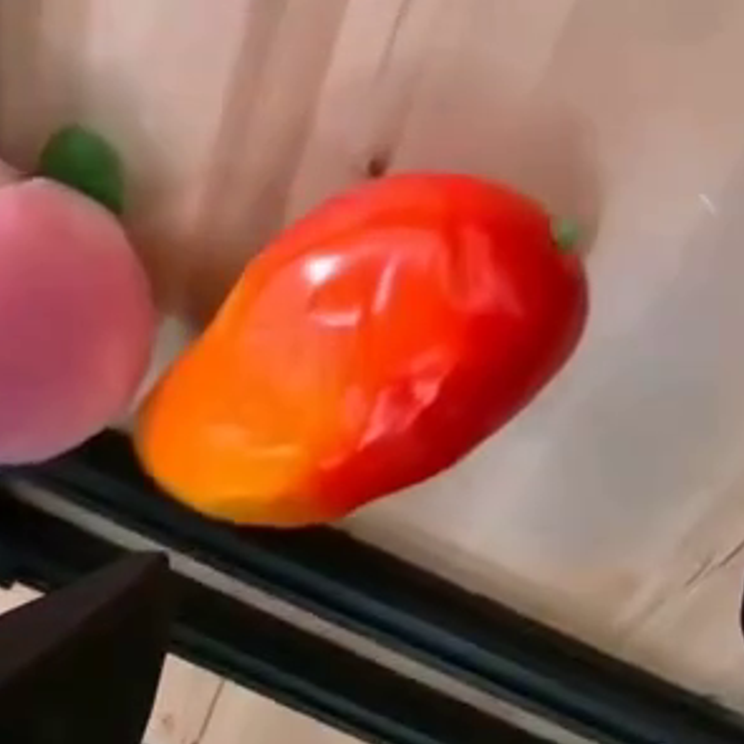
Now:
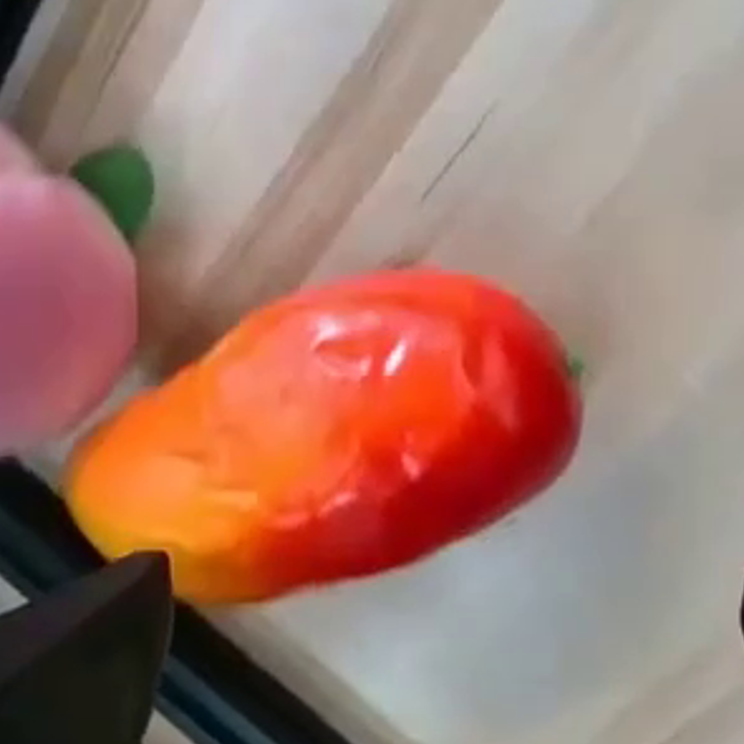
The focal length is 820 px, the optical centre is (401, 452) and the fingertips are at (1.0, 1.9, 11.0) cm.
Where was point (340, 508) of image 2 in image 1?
[374, 440]
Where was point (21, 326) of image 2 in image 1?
[49, 341]
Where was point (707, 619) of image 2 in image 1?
out of view
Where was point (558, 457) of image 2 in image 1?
[573, 329]
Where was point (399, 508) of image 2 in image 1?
[429, 423]
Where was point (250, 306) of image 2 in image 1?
[246, 249]
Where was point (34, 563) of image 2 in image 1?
[150, 513]
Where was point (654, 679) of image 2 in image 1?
[732, 478]
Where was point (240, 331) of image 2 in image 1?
[242, 290]
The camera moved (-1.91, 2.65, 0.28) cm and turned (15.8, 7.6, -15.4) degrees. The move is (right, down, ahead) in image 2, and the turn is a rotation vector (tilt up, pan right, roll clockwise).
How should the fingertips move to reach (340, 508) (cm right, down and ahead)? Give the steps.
Same point in image 1: (374, 440)
Lens distortion: small
With the camera's turn undone = (374, 440) rotated by (-15.8, -7.6, 15.4) degrees = (235, 648)
Parallax in y = 648 − 508 = 140 px
Pixels from centre = 648 − 452 = 196 px
Depth = (focal length × move down − pixels from centre × move ahead) / parallax = (820 × 2.65 − 196 × 0.28) / 140 = (2173 − 54.88) / 140 = 2118.12 / 140 = 15.1 cm
Right of the camera = (x − centre x) × depth / focal length = (340 − 401) × 15.1 / 820 = -1.1 cm
Down from the camera = (y − centre y) × depth / focal length = (508 − 452) × 15.1 / 820 = 1.0 cm
From the fingertips = (right, down, depth) − fingertips = (-1.1, 1.0, 15.1) − (1.0, 1.9, 11.0) = (-2.1, -0.9, 4.1) cm
Would the fingertips close on that exact spot? no
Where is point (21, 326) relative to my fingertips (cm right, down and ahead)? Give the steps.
Same point in image 1: (49, 341)
Lens distortion: small
With the camera's turn undone = (49, 341) rotated by (-15.8, -7.6, 15.4) degrees = (-66, 456)
Parallax in y = 456 − 326 = 130 px
Pixels from centre = 456 − 452 = 4 px
Depth = (focal length × move down − pixels from centre × move ahead) / parallax = (820 × 2.65 − 4 × 0.28) / 130 = (2173 − 1.12) / 130 = 2171.88 / 130 = 16.7 cm
Right of the camera = (x − centre x) × depth / focal length = (21 − 401) × 16.7 / 820 = -7.7 cm
Down from the camera = (y − centre y) × depth / focal length = (326 − 452) × 16.7 / 820 = -2.6 cm
From the fingertips = (right, down, depth) − fingertips = (-7.7, -2.6, 16.7) − (1.0, 1.9, 11.0) = (-8.7, -4.5, 5.7) cm
Would the fingertips close on that exact spot? no
